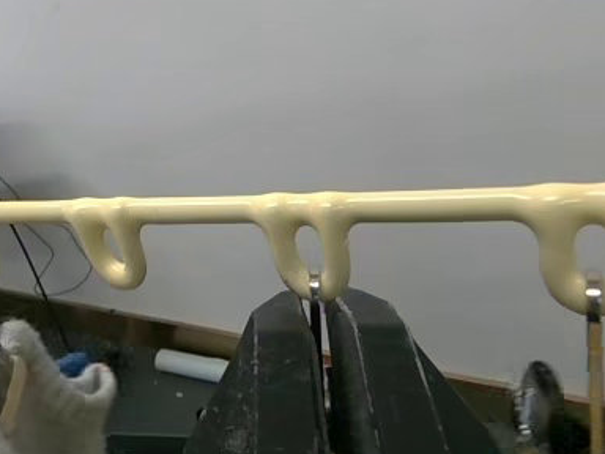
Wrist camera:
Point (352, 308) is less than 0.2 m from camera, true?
Yes.
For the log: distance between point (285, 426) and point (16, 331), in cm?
10.9 cm.
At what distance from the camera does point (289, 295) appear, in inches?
3.7 in.
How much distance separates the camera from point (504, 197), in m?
0.095 m.
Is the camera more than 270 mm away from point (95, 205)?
No.
